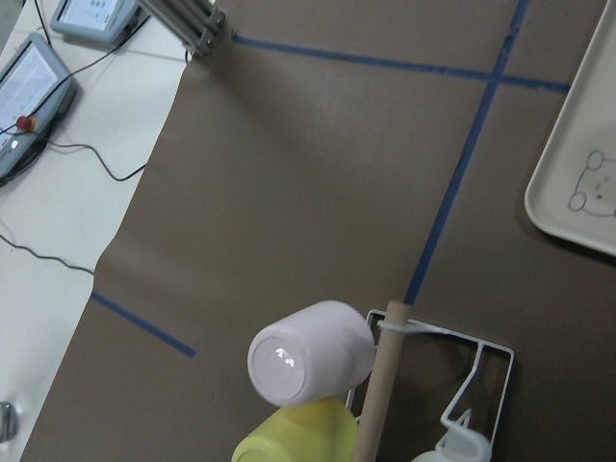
Prompt: Along the camera's depth axis, how much farther is point (260, 18) than point (318, 236)?
Response: 7.8 centimeters.

Prompt: Along the camera's depth axis, how much farther is point (523, 78) than point (290, 383)?
Response: 11.9 centimeters.

Prompt: Along the camera's depth axis, how much farther is point (337, 130) than point (518, 288)?
Response: 9.5 centimeters.

